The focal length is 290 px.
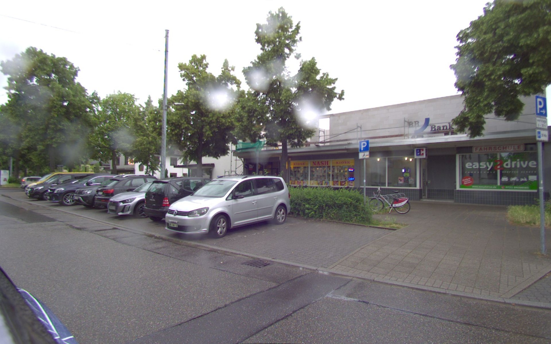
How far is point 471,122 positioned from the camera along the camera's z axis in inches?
499

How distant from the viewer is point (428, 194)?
63.6ft

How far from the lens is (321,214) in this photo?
1051cm

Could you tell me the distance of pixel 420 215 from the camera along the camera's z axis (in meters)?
12.0

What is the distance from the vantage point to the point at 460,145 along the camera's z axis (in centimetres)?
1679

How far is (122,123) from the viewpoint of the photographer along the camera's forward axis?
3356cm

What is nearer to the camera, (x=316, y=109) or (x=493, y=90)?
(x=493, y=90)

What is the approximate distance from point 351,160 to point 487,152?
814cm

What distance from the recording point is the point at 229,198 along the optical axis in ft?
26.4

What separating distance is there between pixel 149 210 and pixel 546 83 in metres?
13.2

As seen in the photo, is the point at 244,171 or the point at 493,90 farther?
the point at 244,171

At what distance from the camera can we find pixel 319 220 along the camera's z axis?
33.8ft

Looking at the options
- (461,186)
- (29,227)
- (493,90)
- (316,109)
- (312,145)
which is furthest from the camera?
(312,145)

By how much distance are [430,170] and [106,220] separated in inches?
753

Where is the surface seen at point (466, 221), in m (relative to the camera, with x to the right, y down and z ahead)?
(6.92, 1.72, 10.14)

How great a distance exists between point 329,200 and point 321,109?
652cm

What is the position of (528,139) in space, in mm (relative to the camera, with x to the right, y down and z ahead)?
(13013, -1546, 14476)

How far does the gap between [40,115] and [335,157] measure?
1036 inches

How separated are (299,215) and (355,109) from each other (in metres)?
12.5

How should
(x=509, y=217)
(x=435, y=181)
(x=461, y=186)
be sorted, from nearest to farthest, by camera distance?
(x=509, y=217)
(x=461, y=186)
(x=435, y=181)

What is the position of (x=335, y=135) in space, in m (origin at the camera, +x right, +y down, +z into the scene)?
(4.89, -2.63, 21.93)

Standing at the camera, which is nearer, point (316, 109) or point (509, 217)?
point (509, 217)

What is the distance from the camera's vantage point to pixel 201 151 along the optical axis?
23.5 meters
